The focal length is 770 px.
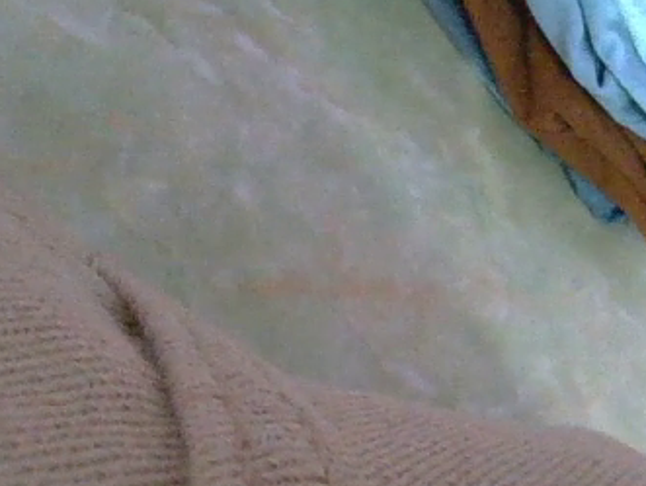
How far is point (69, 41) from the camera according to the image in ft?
0.979

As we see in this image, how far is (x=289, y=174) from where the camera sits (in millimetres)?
331

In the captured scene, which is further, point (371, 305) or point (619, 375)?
point (619, 375)

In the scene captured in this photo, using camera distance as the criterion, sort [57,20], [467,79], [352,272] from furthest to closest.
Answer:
[467,79] > [352,272] > [57,20]

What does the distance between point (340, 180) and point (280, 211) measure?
0.113ft

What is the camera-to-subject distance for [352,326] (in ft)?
1.076

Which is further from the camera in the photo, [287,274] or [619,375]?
[619,375]

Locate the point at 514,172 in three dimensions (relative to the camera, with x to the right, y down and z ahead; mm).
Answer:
(100, -37, 394)

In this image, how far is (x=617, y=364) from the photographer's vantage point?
40.1 cm

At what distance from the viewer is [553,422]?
370 millimetres

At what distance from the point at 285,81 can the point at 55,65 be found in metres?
0.094

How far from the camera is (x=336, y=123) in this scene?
347 mm

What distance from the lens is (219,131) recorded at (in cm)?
31.9

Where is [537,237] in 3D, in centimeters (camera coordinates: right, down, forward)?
(11.2, -0.3, 39.3)

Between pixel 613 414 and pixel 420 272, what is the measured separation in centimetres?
14.0

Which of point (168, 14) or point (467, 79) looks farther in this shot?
point (467, 79)

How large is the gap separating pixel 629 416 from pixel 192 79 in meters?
0.281

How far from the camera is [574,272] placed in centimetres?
40.0

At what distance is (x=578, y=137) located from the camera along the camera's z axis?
37.5cm

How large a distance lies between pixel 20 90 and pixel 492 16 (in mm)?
211

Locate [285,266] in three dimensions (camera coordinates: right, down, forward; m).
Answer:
(-0.015, 0.010, 0.320)

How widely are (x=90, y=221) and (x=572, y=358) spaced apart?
24.4 cm

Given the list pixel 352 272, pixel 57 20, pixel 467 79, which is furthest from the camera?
pixel 467 79
